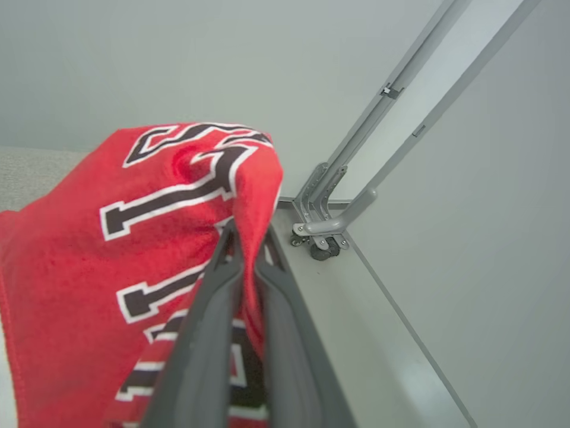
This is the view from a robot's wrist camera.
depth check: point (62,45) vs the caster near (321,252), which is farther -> the caster near (321,252)
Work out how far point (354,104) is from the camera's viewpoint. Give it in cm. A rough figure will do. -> ~86 cm
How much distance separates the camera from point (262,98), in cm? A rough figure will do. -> ~70 cm
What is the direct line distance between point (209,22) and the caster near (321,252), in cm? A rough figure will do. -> ~65 cm
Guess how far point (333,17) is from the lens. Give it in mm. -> ~638 mm
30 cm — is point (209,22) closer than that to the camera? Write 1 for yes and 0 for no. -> 0
